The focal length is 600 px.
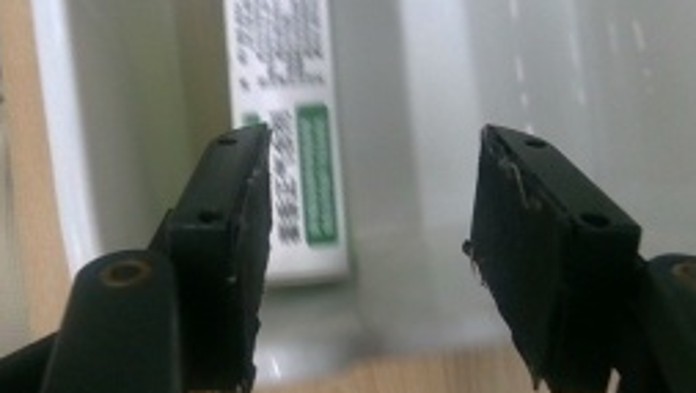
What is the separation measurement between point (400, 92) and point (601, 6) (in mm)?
93

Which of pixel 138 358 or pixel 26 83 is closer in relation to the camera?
pixel 138 358

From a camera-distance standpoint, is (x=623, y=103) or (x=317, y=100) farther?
(x=623, y=103)

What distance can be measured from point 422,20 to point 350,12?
0.03 m

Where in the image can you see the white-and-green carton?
[281,53]

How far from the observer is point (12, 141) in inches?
9.78

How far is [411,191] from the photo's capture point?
0.26 meters

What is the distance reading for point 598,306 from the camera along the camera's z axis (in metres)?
0.08

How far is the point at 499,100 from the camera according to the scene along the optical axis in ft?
0.84

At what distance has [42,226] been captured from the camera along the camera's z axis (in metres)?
0.25

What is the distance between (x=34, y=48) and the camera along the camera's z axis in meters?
0.25

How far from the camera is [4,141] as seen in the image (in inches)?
11.54

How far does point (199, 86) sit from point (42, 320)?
0.12 m

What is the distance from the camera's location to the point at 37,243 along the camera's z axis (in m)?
0.25

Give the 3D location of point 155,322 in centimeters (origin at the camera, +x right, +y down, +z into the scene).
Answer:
(-2.0, 1.3, 6.2)

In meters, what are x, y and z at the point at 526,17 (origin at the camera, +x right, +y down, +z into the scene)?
(0.076, -0.077, 0.254)

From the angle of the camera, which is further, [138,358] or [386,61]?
[386,61]

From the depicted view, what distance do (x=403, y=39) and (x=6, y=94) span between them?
172 millimetres
